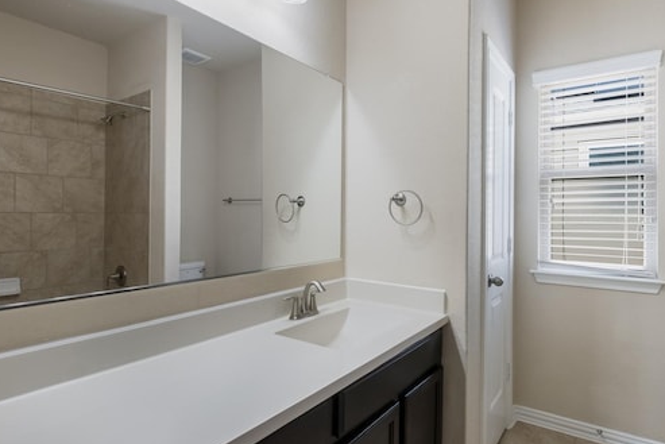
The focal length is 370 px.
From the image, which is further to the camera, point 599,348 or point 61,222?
point 599,348

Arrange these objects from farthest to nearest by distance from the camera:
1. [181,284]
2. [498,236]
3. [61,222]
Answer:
[498,236]
[181,284]
[61,222]

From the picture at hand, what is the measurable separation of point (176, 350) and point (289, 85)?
116 cm

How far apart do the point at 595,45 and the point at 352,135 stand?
4.95ft

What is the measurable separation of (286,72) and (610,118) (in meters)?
1.79

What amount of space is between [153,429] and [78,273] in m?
0.55

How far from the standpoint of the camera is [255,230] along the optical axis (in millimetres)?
1561

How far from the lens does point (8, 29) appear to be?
1005 mm

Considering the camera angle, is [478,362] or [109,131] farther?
[478,362]

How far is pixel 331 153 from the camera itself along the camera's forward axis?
6.24ft

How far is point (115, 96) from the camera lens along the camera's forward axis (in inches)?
45.9

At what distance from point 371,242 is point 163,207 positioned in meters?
0.94

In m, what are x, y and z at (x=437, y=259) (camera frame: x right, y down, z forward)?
(0.48, 0.17, 1.62)

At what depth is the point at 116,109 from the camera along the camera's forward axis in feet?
3.84

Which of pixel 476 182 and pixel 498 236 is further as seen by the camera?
pixel 498 236

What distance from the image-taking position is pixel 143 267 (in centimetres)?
123

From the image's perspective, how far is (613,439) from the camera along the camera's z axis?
1925 millimetres

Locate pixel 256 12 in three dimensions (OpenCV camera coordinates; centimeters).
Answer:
(-29, -83, 152)

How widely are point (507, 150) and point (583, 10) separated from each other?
3.05 feet

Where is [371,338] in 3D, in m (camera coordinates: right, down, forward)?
(0.17, 0.47, 1.52)

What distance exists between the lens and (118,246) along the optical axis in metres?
1.19

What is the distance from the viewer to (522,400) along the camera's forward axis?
2.24m

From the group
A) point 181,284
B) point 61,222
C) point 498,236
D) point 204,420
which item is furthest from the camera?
point 498,236
